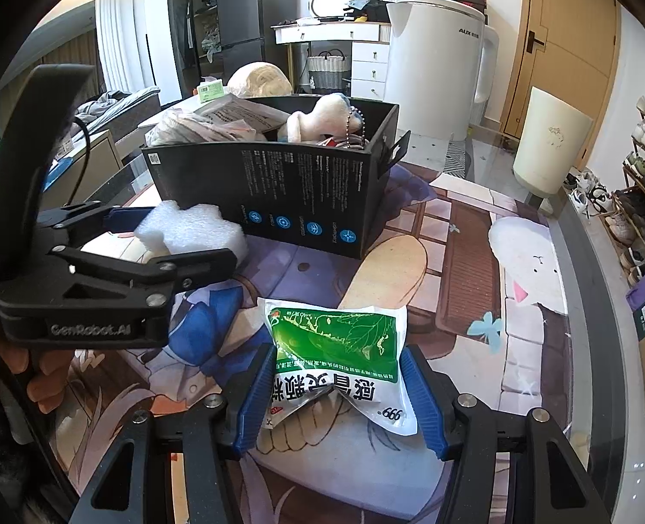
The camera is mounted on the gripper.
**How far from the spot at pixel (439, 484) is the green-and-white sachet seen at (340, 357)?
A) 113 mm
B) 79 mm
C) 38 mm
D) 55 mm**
B)

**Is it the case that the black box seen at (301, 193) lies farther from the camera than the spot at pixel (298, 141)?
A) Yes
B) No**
B)

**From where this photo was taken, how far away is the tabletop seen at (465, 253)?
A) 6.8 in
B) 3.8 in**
A)

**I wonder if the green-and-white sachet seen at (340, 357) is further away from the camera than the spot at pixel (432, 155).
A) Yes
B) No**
B)

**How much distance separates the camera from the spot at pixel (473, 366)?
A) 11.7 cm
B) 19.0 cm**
A)

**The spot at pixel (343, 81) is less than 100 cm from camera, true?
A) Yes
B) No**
B)

